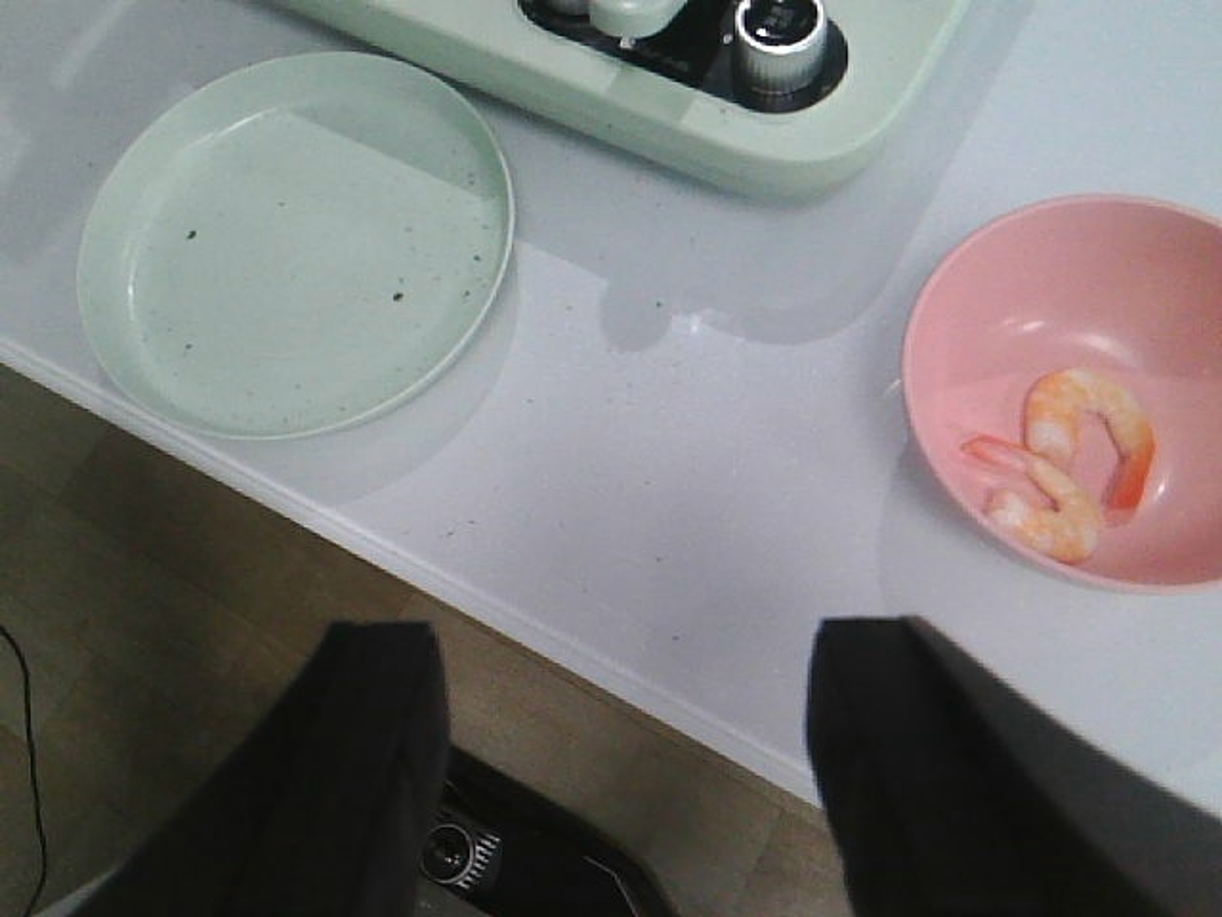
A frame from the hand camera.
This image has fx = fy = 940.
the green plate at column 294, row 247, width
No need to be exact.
Roughly 18 centimeters.
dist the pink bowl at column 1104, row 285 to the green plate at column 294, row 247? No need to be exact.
Straight line: 32 centimeters.
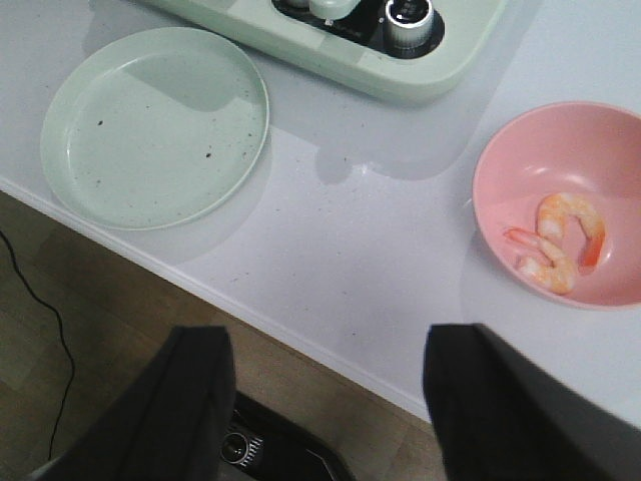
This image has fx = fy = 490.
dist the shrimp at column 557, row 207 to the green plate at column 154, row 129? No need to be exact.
Straight line: 31 centimeters.
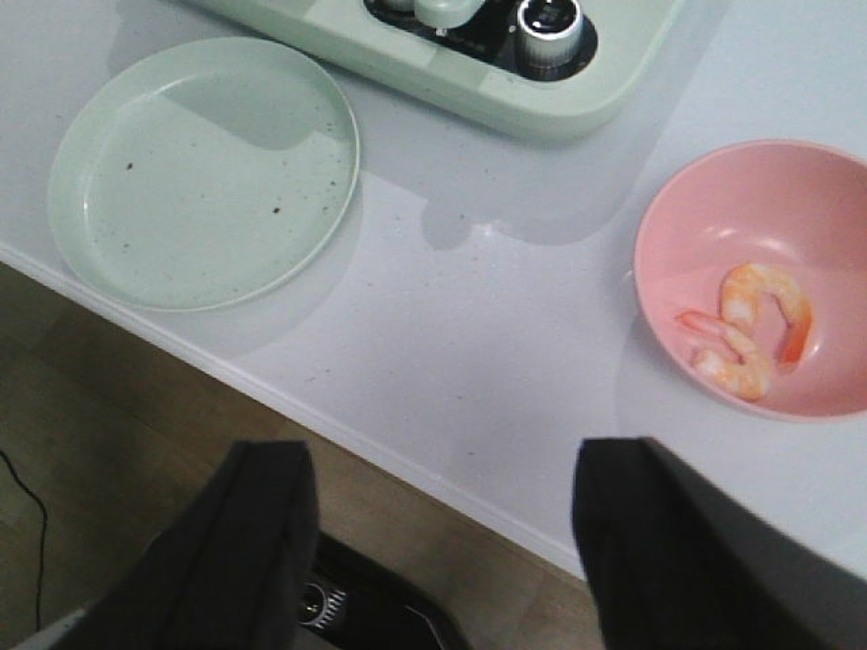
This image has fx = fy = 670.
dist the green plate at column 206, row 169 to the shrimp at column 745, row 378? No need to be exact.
Straight line: 32 centimeters.
